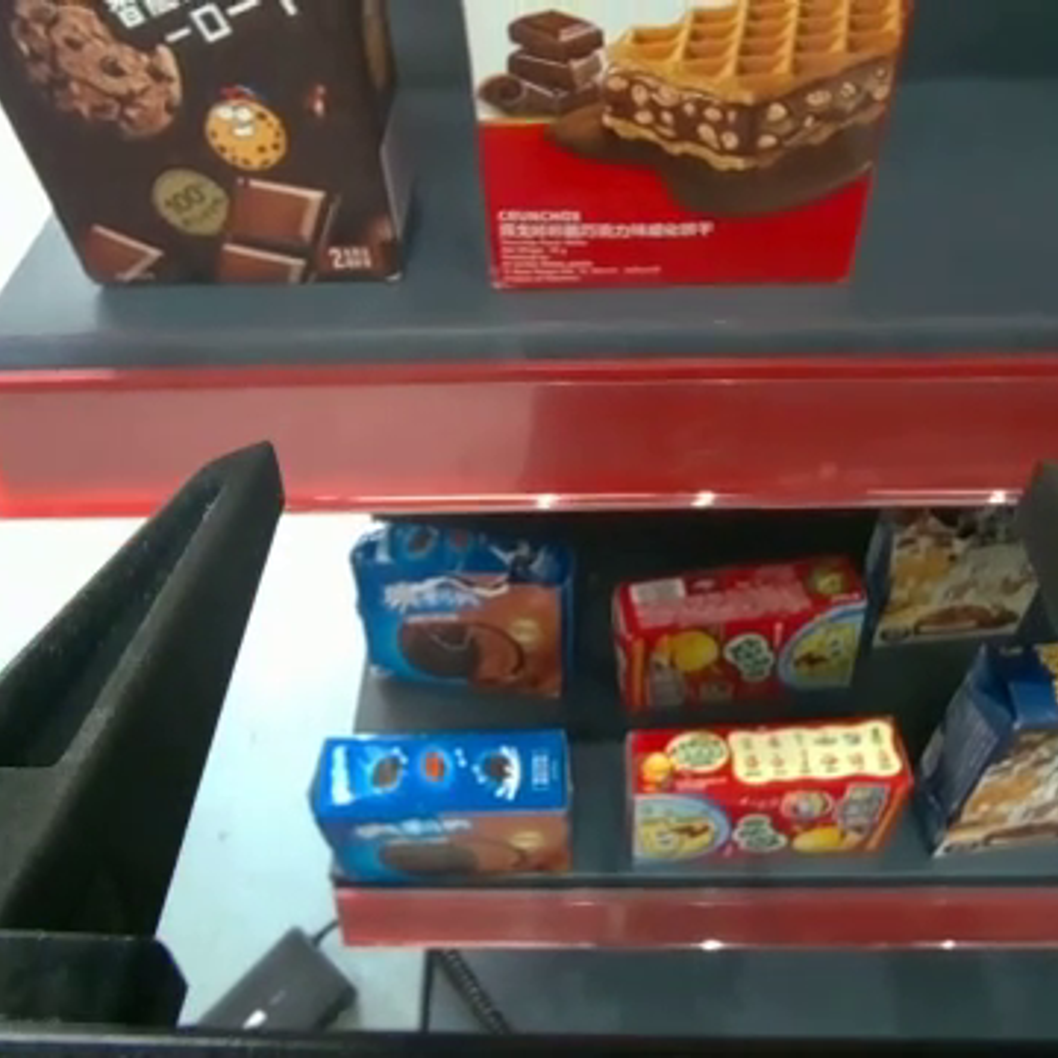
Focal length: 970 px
How long is the red box at (780, 789), measured along its longest visible side, in millimetres? Answer in a sentence.
=> Lengthwise, the red box at (780, 789) comes in at around 147 millimetres.
Give me the range from the camera to the red box at (780, 789). (in millimetres) Answer in a sentence.
=> The range from the camera to the red box at (780, 789) is 508 millimetres.
